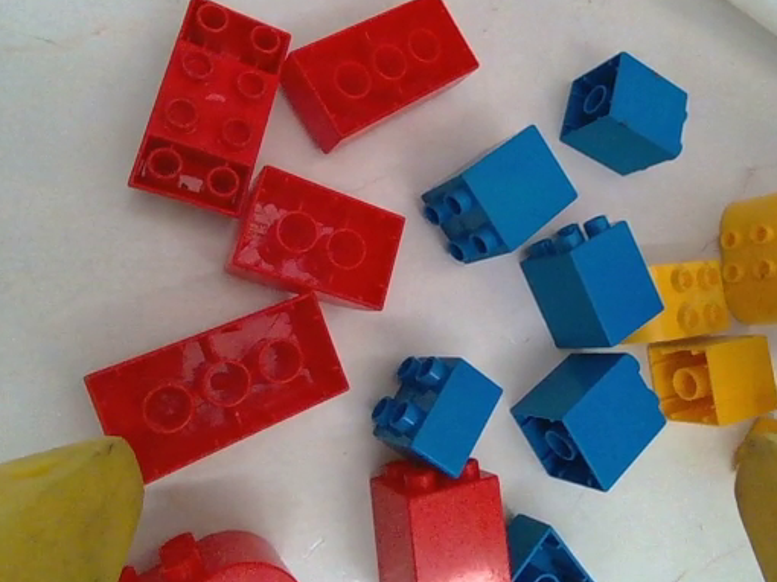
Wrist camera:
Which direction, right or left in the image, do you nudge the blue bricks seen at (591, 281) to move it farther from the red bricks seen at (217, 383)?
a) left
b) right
b
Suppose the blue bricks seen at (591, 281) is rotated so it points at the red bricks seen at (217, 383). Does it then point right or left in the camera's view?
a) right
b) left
b
